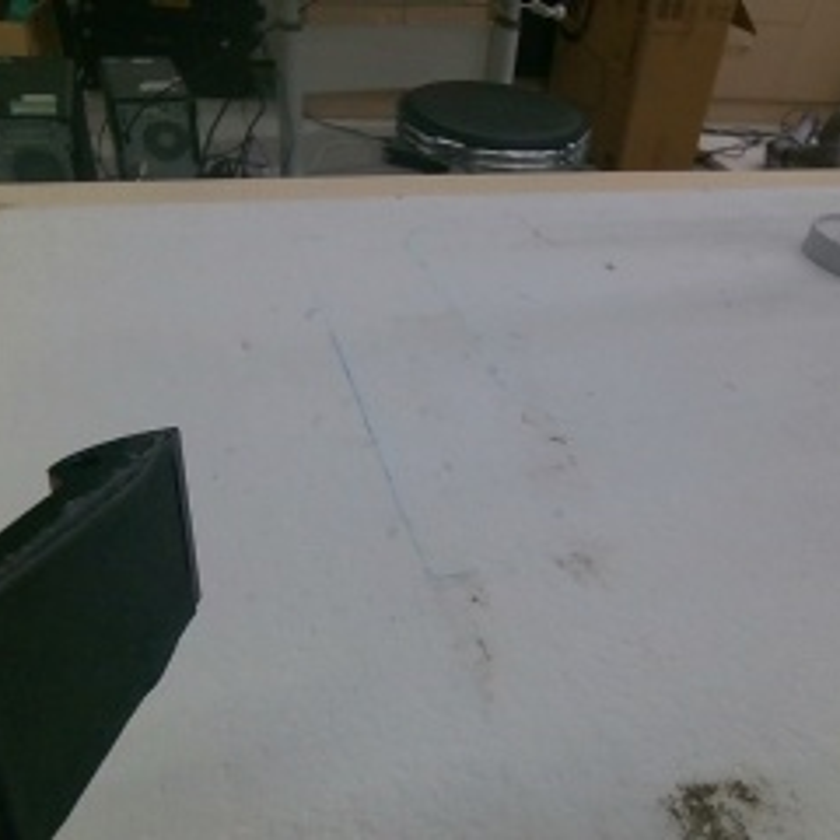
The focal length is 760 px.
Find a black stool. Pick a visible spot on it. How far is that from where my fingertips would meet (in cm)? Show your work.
Where the fingertips would meet: pixel (549, 461), depth: about 11.2 cm
Black stool: pixel (481, 127), depth: about 113.6 cm
Forward = object depth - fingertip depth = 113.6 - 11.2 = 102.4 cm
Right of the fingertips: about -0.4 cm
Down from the fingertips: about -43.9 cm
Straight-line distance = sqrt(forward^2 + right^2 + down^2) = sqrt(102.4^2 + (-0.4)^2 + (-43.9)^2) = 111.4 cm
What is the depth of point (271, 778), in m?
0.156
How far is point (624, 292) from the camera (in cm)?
35.2
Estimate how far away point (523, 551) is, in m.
0.215
